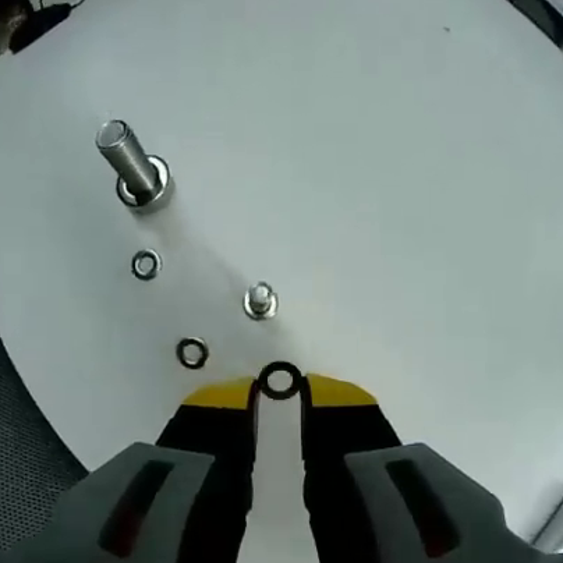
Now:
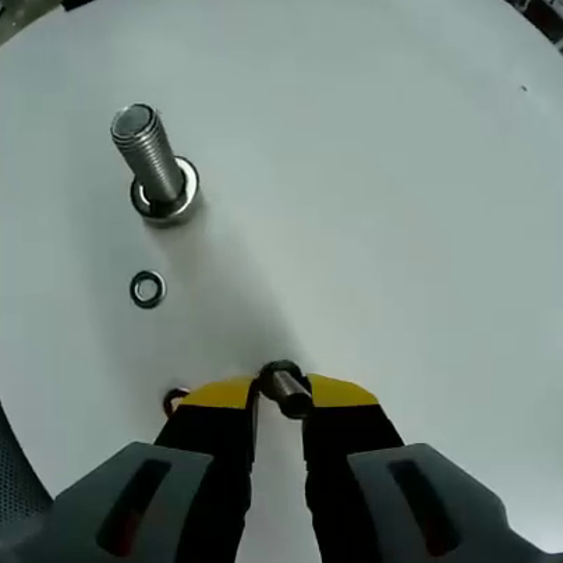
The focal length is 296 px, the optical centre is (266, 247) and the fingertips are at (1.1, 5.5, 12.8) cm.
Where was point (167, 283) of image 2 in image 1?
[160, 256]
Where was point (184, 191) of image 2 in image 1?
[158, 181]
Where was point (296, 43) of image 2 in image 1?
[231, 36]
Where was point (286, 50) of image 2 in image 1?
[223, 45]
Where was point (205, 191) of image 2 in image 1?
[175, 178]
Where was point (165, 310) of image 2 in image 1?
[161, 278]
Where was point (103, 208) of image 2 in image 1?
[96, 209]
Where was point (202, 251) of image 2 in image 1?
[182, 225]
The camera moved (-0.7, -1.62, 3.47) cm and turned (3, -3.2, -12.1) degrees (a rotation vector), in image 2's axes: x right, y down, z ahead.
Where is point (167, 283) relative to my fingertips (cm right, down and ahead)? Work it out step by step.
In image 1: (160, 256)
Lens distortion: too large to triangulate
Estimated depth ≈ 14.3 cm
Right of the camera ≈ -5.0 cm
Down from the camera ≈ 1.8 cm
Offset = (right, down, depth) − fingertips = (-5.0, 1.8, 14.3) − (1.1, 5.5, 12.8) = (-6.1, -3.7, 1.5) cm
If I closed now, would that point be between the fingertips? no
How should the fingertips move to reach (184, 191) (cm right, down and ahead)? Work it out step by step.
In image 1: (158, 181)
Lens distortion: too large to triangulate
Estimated depth ≈ 13.7 cm
Right of the camera ≈ -4.0 cm
Down from the camera ≈ -2.7 cm
Offset = (right, down, depth) − fingertips = (-4.0, -2.7, 13.7) − (1.1, 5.5, 12.8) = (-5.1, -8.2, 0.9) cm
If I closed now, would that point be between the fingertips? no
